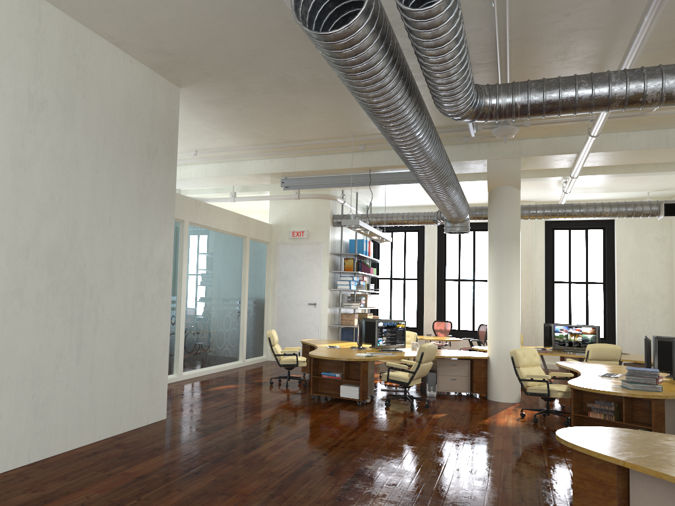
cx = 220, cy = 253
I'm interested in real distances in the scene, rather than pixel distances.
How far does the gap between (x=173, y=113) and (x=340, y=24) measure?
365 centimetres

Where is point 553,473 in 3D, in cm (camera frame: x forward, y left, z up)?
(581, -331, -219)

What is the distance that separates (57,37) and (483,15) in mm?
4173

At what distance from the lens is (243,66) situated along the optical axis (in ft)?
23.4

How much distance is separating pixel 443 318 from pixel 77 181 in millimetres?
13699

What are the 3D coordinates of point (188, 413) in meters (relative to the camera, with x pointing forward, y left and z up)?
(8.06, 0.44, -2.21)

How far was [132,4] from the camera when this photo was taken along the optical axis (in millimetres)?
5698

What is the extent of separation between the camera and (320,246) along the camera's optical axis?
14.6 m

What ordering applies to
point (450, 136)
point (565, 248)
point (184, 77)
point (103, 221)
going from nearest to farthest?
point (103, 221)
point (184, 77)
point (450, 136)
point (565, 248)

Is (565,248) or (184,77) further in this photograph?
(565,248)

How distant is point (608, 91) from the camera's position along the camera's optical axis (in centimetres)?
497

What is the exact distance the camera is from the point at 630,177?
488 inches

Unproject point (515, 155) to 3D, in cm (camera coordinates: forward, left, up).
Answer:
(988, -498, 165)

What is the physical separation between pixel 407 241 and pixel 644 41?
18419mm

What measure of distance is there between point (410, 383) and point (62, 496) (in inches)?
235

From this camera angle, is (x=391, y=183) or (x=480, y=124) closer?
(x=480, y=124)

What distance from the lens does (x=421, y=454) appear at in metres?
6.35

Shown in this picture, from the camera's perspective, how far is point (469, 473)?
571 centimetres

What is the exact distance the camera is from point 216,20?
235 inches

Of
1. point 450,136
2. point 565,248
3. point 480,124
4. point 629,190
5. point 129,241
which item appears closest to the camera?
point 129,241

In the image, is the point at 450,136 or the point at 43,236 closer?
the point at 43,236

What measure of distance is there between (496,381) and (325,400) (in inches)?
121

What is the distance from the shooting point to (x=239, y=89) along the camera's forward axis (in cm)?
793
